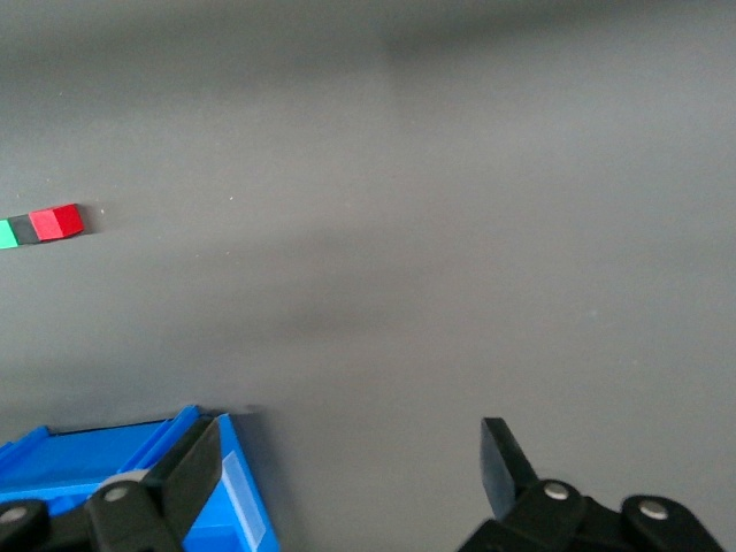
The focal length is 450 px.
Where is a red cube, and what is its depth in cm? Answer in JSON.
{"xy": [54, 223], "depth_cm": 53.8}
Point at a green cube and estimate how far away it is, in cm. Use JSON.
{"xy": [8, 240], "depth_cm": 56.4}
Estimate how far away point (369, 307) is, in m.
0.56
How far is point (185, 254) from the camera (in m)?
0.57
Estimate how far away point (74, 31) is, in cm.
49.2
